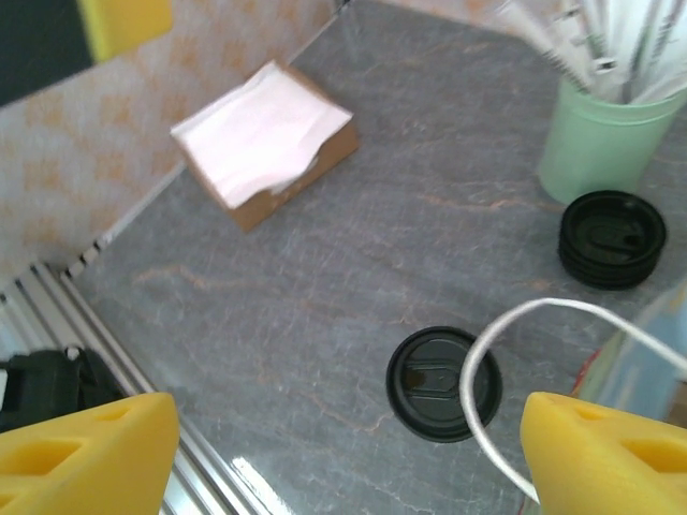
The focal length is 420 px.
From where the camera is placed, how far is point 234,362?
0.500m

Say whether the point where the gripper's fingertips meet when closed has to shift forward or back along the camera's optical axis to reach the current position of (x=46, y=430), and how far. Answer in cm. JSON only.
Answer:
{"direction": "back", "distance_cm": 2.1}

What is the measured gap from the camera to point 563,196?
483mm

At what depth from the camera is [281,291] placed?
0.529 m

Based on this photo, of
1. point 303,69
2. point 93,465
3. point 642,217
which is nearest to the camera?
point 93,465

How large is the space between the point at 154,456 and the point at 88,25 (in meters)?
0.116

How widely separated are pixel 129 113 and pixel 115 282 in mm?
269

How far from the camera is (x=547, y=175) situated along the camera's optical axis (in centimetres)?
48.5

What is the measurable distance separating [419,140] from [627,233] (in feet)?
0.936

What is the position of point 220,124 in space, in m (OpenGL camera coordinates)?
(-0.196, 0.198, -0.643)

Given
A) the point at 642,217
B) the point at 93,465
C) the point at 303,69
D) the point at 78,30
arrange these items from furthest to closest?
1. the point at 303,69
2. the point at 642,217
3. the point at 78,30
4. the point at 93,465

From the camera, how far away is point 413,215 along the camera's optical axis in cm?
53.3

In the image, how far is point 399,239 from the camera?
0.521 m

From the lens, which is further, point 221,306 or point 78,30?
point 221,306

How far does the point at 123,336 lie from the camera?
55.7cm

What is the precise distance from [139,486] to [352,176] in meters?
0.531

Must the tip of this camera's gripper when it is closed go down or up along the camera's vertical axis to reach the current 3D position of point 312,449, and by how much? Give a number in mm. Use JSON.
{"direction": "down", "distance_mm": 167}

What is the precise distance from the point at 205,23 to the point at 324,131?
1.039 feet

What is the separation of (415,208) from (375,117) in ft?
0.586

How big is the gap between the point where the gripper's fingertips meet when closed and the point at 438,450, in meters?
0.358

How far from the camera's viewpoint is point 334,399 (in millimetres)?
451

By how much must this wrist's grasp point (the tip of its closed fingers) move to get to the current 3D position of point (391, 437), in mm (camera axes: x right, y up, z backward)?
(43, -149, -327)

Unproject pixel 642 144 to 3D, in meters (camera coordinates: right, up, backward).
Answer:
(0.275, 0.102, -0.387)

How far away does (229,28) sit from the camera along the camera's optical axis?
27.79 inches

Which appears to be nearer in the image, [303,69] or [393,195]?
[393,195]

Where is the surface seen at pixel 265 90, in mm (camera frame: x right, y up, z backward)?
(-128, 255, -653)

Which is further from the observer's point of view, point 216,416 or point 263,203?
point 263,203
